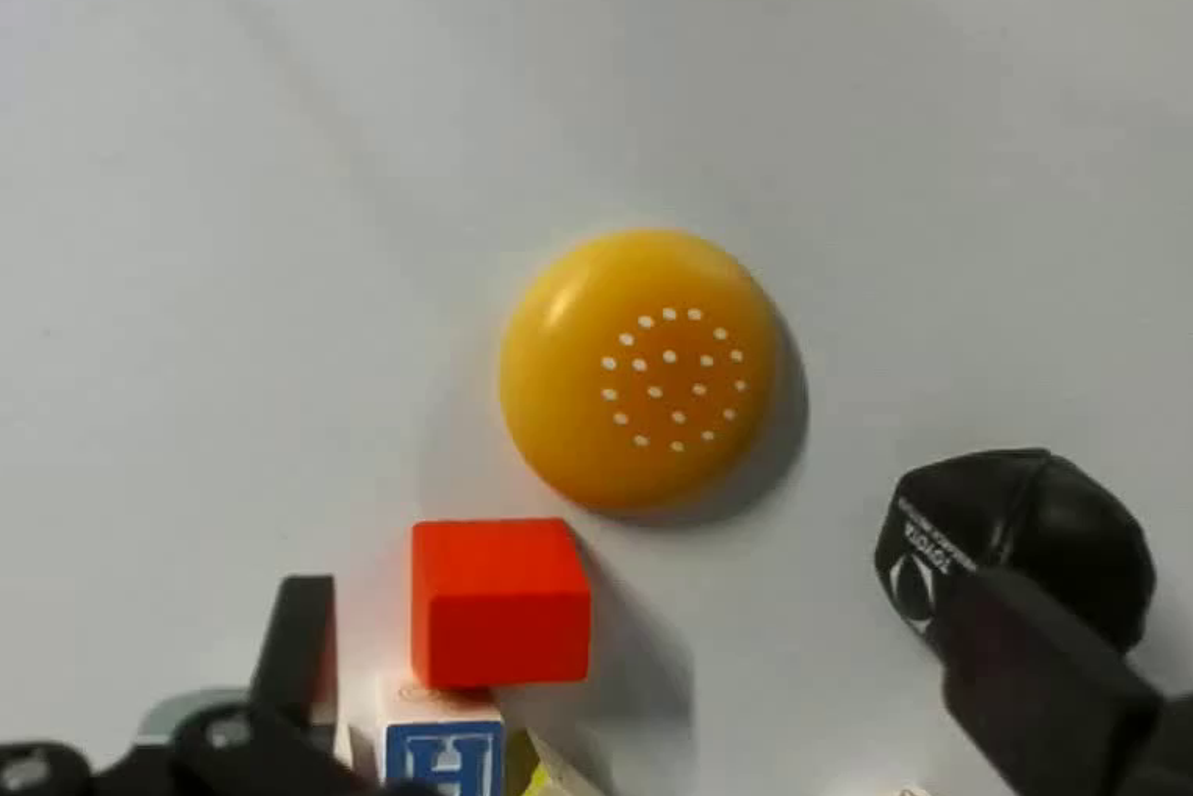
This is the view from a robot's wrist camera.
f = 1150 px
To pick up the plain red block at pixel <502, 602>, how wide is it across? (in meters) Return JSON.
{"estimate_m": 0.043}
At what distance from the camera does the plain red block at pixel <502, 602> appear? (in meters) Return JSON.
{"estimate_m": 0.270}
